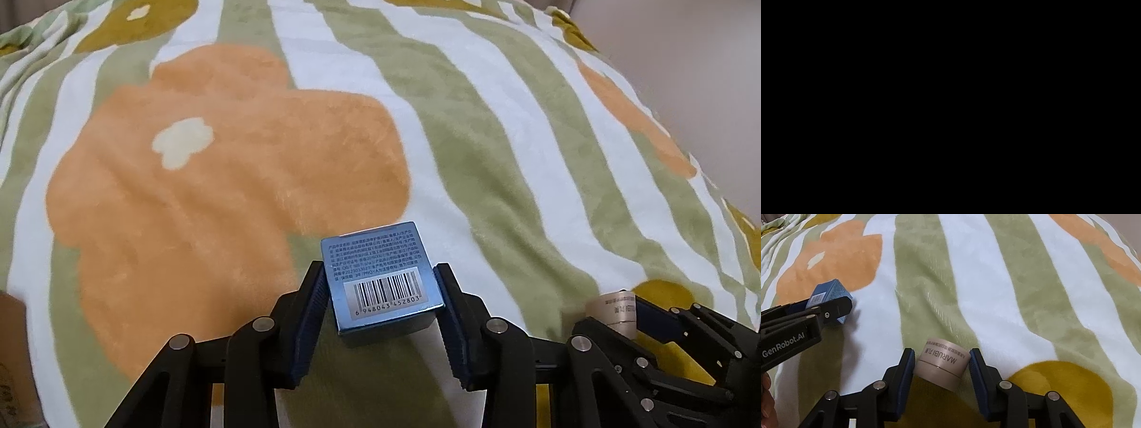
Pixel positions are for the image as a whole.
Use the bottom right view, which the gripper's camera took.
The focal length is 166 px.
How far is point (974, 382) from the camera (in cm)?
9.6
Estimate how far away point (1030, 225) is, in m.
0.20
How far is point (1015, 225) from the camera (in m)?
0.20
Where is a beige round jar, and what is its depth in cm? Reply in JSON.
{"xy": [943, 364], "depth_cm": 10.0}
